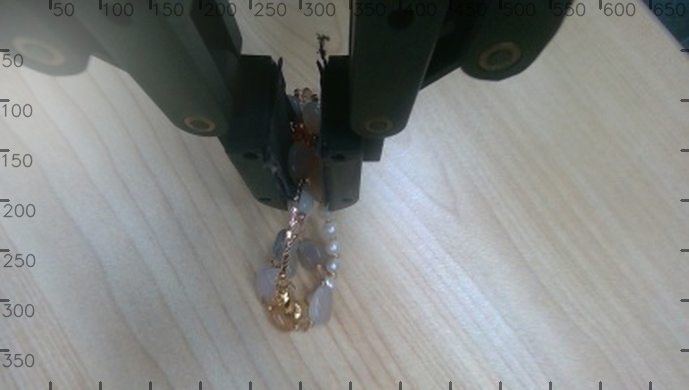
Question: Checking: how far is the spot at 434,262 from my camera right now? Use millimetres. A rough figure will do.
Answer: ~126 millimetres

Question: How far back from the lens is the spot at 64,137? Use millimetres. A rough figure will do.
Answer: ~125 millimetres

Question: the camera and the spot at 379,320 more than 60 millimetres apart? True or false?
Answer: true

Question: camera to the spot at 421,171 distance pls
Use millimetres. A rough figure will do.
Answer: ~132 millimetres

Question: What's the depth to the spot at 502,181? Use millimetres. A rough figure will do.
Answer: ~134 millimetres

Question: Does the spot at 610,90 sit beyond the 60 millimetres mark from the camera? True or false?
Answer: true

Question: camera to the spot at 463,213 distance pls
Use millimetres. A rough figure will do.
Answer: ~130 millimetres

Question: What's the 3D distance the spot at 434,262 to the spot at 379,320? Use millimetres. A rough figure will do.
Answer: ~28 millimetres

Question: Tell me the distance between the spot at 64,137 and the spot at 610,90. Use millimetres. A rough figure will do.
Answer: ~212 millimetres

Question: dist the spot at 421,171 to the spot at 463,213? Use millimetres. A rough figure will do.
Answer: ~22 millimetres

